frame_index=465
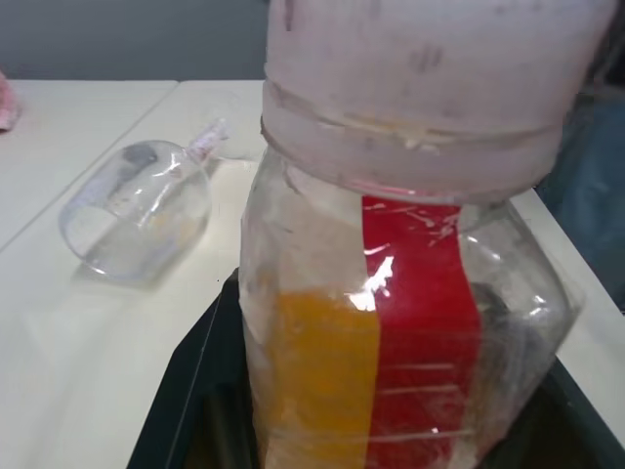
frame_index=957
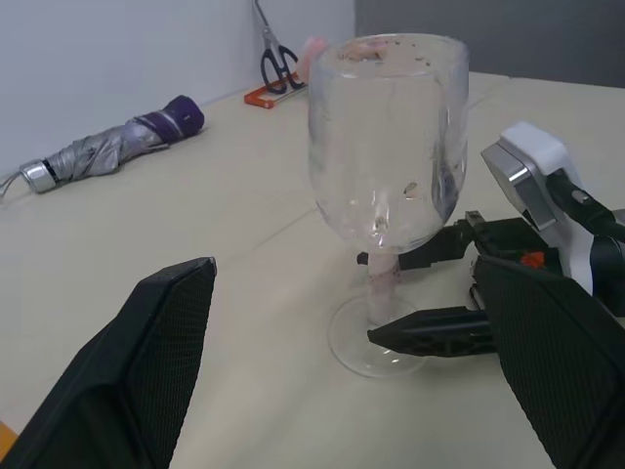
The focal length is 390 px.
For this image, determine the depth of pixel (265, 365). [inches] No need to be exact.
10
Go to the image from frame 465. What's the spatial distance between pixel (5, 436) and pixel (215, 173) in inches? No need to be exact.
9
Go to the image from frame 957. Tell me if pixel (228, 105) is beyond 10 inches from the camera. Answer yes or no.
Yes
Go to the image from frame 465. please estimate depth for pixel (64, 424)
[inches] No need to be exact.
7
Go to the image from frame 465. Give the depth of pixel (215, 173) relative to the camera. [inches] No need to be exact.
14
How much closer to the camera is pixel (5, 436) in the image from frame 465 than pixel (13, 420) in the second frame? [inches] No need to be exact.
2
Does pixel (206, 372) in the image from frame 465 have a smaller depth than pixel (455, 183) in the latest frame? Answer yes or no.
Yes
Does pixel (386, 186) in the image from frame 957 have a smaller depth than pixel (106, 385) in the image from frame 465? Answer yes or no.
Yes
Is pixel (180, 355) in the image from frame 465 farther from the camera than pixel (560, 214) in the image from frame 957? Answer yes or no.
No
